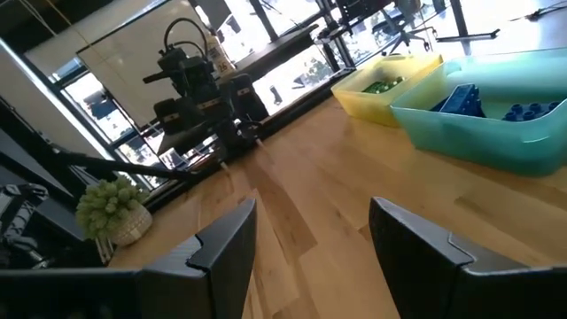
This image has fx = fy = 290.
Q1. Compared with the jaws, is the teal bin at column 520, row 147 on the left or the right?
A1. right

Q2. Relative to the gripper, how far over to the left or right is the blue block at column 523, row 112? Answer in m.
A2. right 0.235

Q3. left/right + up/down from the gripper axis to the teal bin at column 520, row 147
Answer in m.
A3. right 0.193, then down 0.022

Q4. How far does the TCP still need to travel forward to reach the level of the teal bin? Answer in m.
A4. 0.143

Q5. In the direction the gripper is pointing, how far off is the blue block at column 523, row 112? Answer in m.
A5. 0.202

